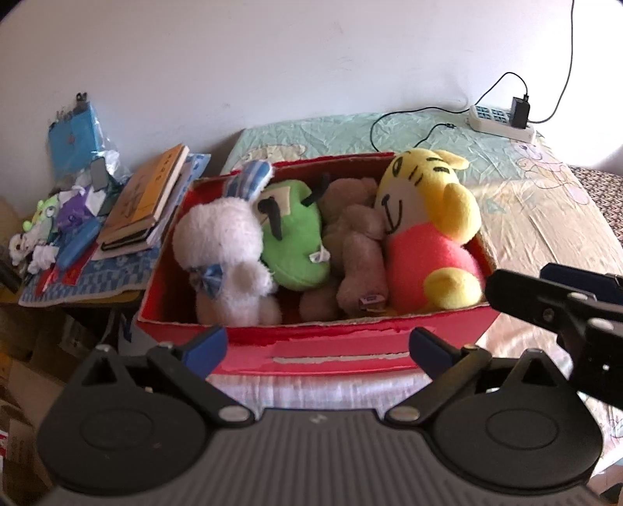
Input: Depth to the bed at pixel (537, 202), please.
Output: ~40.0 cm
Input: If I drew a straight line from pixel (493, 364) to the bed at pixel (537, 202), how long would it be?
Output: ~47.5 cm
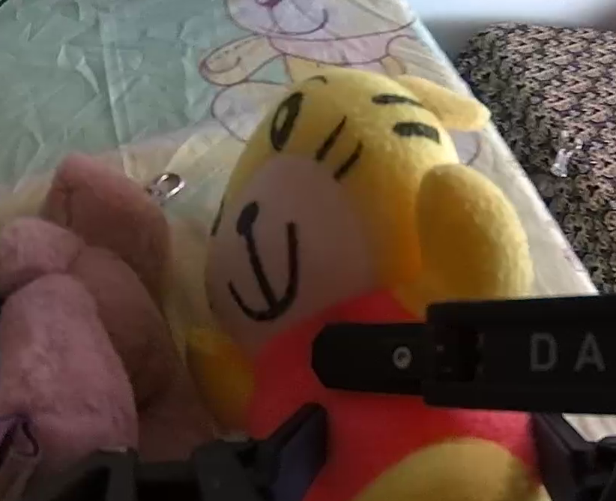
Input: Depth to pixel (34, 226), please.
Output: ~16.4 cm
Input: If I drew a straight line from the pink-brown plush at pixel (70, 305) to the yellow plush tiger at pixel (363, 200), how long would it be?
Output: ~8.5 cm
